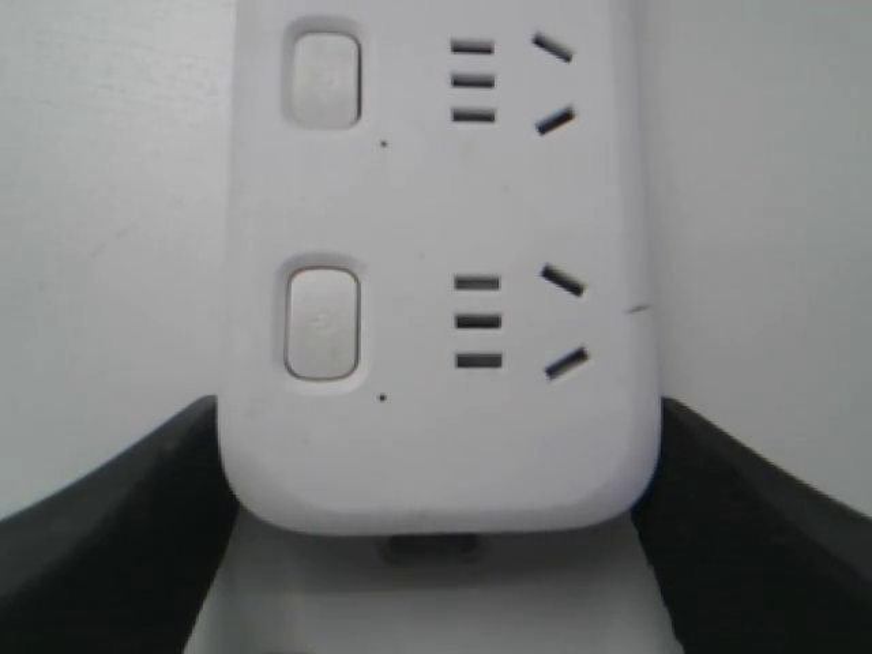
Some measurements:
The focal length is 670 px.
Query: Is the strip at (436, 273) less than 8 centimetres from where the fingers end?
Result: yes
